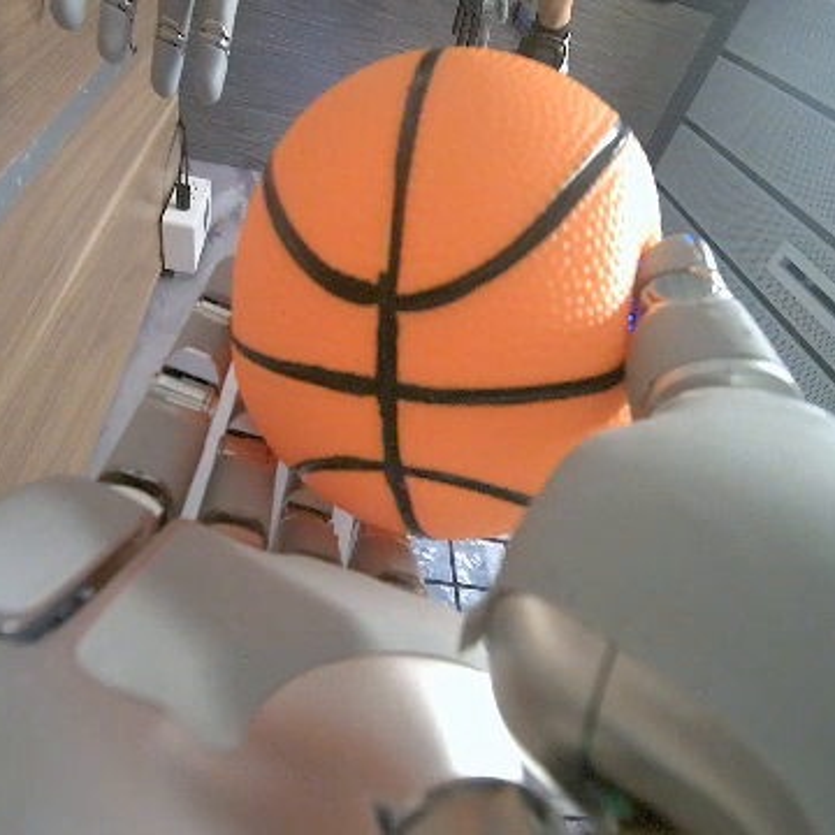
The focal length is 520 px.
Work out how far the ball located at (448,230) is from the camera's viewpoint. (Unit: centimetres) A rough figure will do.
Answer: The depth is 9cm.
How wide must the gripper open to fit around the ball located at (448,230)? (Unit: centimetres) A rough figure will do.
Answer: The ball located at (448,230): about 8cm.
